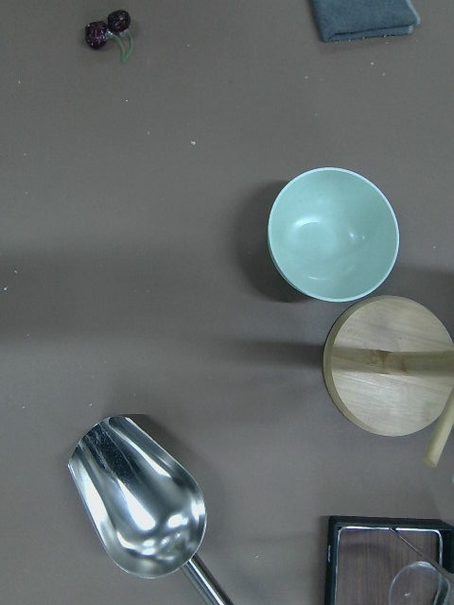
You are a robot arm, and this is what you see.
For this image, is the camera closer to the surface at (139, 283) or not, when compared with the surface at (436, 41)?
yes
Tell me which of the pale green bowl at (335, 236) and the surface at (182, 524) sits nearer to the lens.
the surface at (182, 524)
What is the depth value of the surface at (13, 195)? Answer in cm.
around 44.6 cm
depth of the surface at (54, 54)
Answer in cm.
around 46.8 cm
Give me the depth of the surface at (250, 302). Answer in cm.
around 46.7 cm
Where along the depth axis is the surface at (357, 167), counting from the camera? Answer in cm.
around 50.2 cm
